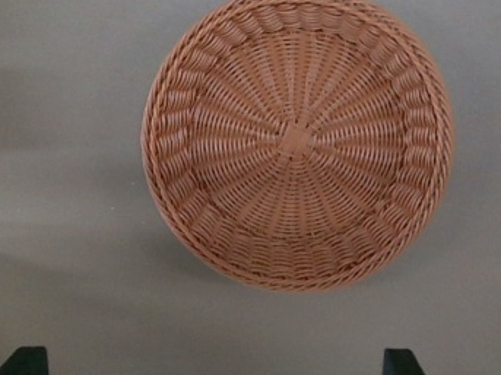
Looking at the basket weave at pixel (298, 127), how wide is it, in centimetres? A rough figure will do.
In reality, the basket weave at pixel (298, 127) is 29cm wide.
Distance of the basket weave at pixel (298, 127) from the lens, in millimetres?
The distance from the camera to the basket weave at pixel (298, 127) is 575mm.
